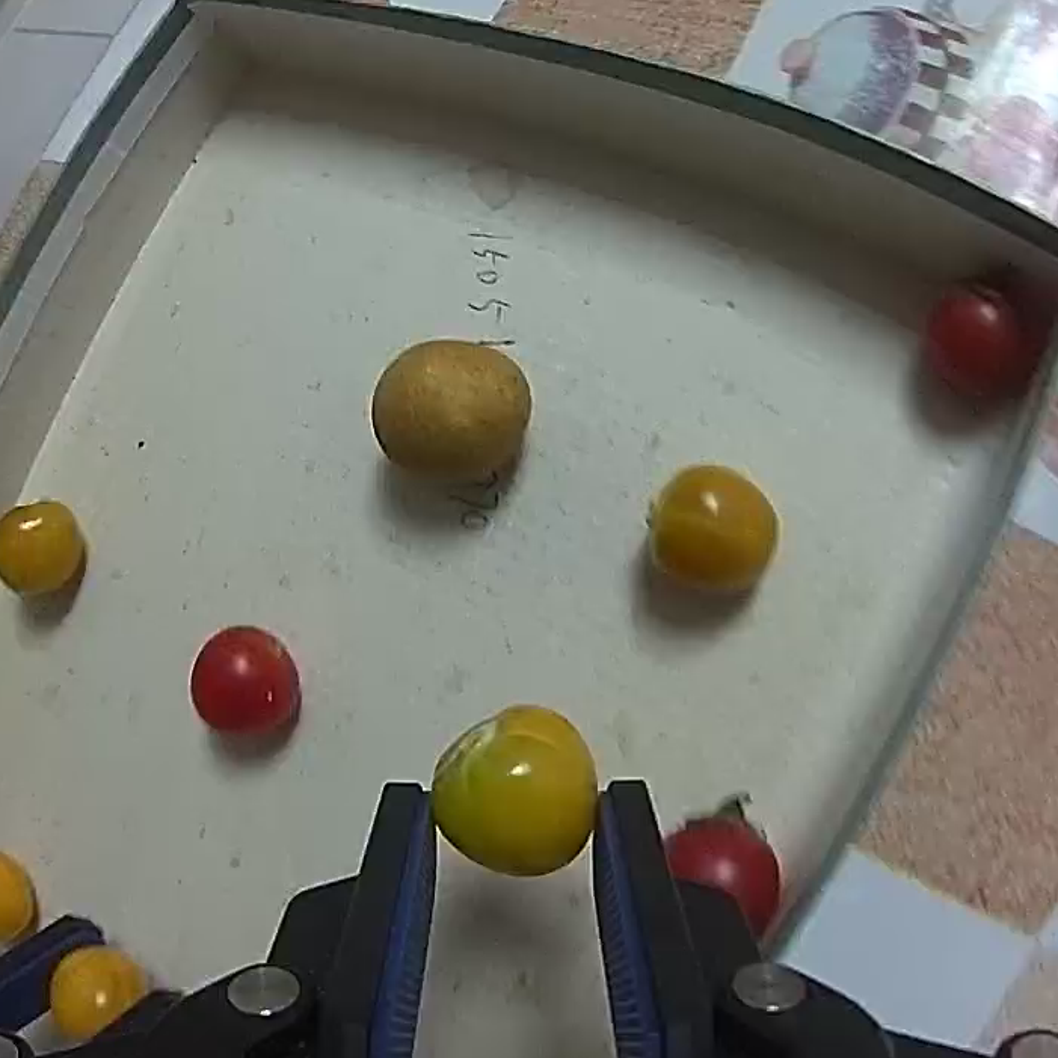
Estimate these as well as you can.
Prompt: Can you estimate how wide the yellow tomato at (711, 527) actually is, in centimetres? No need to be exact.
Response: Maybe 2 cm.

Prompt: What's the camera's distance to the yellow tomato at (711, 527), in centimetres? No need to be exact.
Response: 15 cm, roughly.

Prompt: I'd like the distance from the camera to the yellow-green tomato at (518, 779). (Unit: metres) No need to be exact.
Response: The depth is 0.11 m.

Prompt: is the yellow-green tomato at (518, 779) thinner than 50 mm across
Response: yes

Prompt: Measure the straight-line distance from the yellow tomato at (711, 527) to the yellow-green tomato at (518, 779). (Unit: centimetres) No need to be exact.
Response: I get 6 cm.

